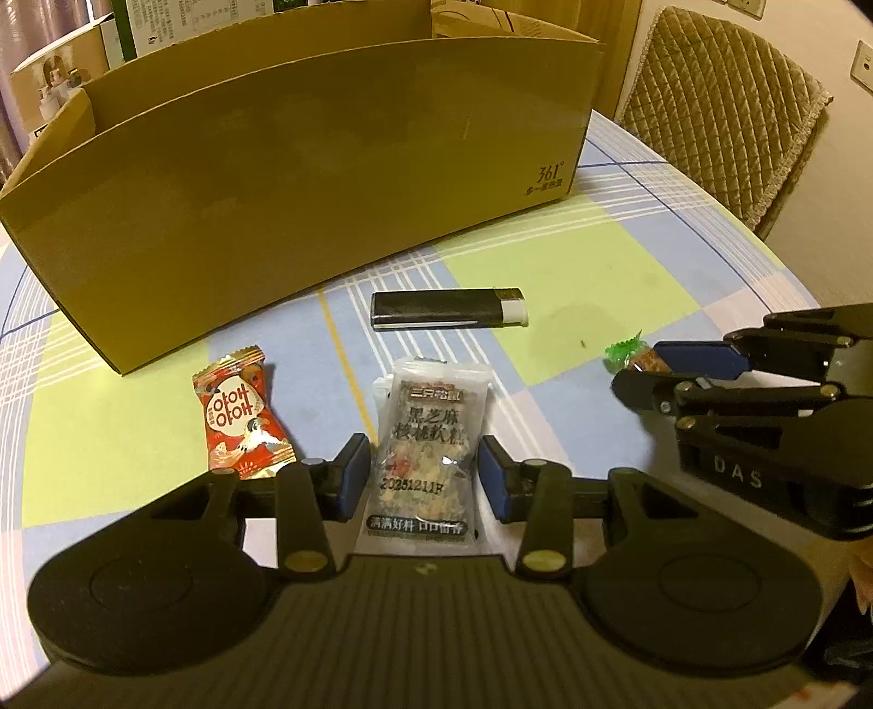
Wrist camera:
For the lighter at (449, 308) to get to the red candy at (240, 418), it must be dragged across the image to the left.
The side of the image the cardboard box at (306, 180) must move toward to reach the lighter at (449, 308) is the right.
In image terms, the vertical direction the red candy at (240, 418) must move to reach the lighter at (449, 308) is up.
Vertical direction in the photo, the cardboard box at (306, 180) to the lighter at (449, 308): down.
